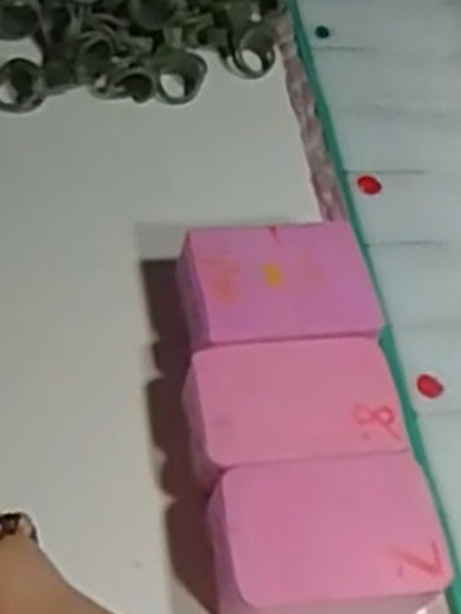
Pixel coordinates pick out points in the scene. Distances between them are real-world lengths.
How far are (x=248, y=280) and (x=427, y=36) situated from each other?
19.9 cm

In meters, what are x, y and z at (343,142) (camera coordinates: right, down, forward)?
(0.051, -0.074, 0.452)

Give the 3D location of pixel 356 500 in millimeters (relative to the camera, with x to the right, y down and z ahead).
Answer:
(40, 62, 339)

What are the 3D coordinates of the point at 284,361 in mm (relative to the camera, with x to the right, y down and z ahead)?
(19, 19, 363)

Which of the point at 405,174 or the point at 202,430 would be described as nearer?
the point at 202,430

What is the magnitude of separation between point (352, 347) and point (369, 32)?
194 millimetres

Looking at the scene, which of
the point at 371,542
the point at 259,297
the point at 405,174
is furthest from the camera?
the point at 405,174

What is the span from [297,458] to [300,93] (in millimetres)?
198

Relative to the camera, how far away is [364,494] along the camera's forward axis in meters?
0.341

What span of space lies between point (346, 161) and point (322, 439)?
148 millimetres

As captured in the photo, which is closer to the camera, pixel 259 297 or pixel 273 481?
pixel 273 481

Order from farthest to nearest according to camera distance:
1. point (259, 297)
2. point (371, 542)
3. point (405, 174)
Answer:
point (405, 174) > point (259, 297) > point (371, 542)

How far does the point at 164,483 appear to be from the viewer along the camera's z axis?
0.361m

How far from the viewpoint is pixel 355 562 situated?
12.96 inches

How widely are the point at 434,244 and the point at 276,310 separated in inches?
3.65

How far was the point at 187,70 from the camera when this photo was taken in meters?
0.455

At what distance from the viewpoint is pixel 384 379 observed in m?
0.365

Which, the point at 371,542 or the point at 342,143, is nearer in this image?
the point at 371,542

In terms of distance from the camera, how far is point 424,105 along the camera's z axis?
47.3cm

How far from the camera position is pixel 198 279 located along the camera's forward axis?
0.372 m

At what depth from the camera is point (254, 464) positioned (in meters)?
0.339

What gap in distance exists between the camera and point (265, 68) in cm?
47.2

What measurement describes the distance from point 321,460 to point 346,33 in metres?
0.236
